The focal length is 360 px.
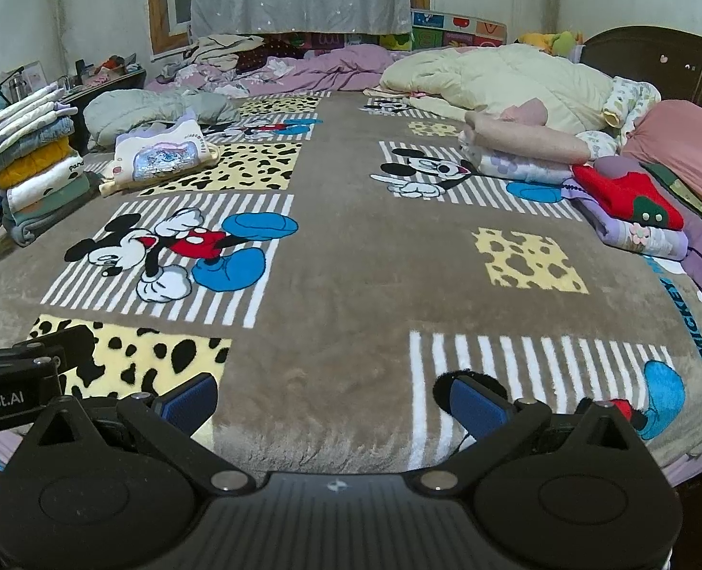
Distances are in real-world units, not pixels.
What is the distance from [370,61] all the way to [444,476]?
1631 millimetres

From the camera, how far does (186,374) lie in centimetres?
30.4

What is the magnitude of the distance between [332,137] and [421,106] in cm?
45.4

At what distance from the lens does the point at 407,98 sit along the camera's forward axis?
1.14 metres

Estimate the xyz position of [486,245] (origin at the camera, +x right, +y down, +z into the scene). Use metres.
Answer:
(0.185, -0.054, 0.459)

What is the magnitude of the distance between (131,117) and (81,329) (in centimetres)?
97.9

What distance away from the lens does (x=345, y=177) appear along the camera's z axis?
0.62m

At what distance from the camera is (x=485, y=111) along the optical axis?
0.89m

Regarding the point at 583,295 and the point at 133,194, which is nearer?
the point at 583,295

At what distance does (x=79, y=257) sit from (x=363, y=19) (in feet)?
5.48

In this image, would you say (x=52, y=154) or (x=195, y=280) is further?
(x=52, y=154)

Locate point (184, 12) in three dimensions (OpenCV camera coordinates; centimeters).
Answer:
(-90.7, -154.3, 139.1)

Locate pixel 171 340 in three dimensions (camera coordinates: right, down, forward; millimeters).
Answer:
(-185, 57, 332)

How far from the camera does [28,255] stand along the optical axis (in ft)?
1.47

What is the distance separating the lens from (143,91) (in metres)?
0.90

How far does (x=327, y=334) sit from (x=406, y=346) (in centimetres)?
7.7

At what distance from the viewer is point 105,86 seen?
1.30m

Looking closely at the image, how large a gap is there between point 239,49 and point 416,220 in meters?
1.47

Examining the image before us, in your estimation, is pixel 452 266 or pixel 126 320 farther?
pixel 452 266

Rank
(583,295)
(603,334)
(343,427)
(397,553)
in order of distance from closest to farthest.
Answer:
(397,553)
(343,427)
(603,334)
(583,295)

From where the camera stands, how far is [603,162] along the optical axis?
0.67 meters

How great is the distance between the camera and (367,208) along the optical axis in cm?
53.0

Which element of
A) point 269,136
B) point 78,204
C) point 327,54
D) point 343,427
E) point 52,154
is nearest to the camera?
point 343,427
